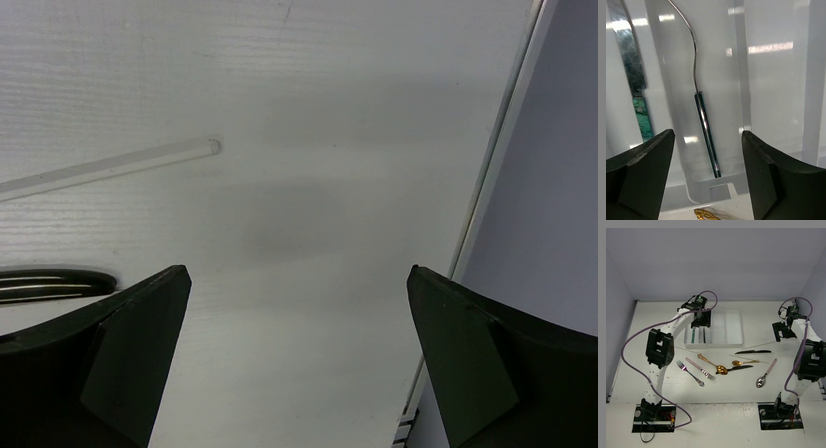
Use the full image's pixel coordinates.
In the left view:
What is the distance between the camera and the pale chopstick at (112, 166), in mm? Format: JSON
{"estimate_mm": 175}

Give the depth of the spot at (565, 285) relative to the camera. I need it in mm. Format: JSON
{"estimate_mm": 232}

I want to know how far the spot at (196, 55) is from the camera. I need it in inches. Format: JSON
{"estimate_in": 6.4}

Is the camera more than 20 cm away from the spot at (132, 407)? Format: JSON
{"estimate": false}

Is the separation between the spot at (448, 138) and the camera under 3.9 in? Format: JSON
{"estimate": false}

